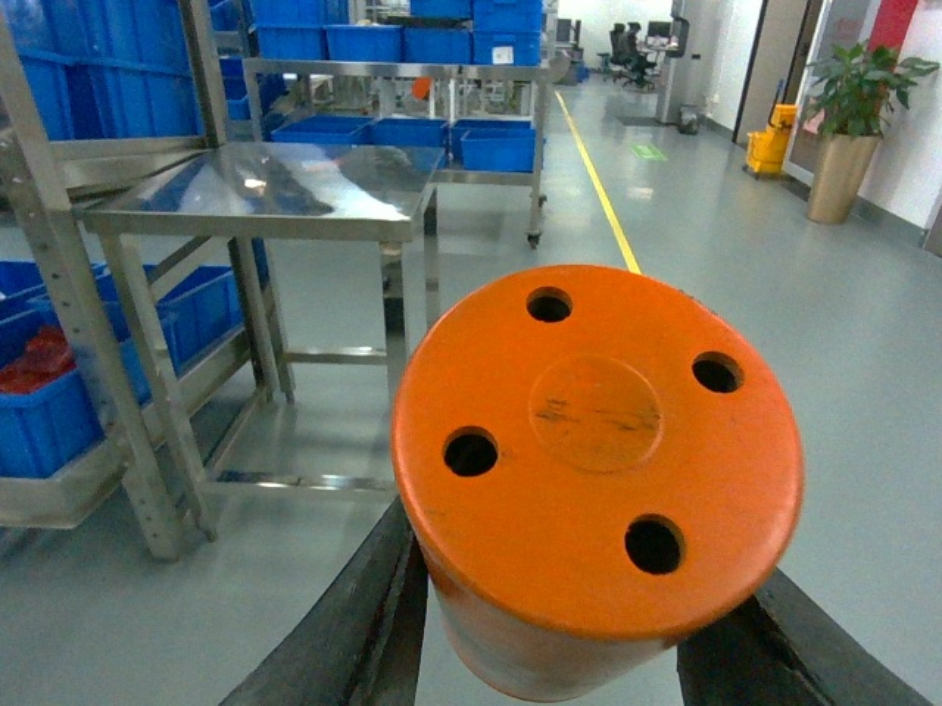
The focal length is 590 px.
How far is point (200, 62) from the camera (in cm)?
134.8
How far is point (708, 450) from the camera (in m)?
0.064
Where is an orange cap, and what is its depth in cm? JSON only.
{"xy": [596, 477], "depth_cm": 6.3}
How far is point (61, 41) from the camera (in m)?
1.121
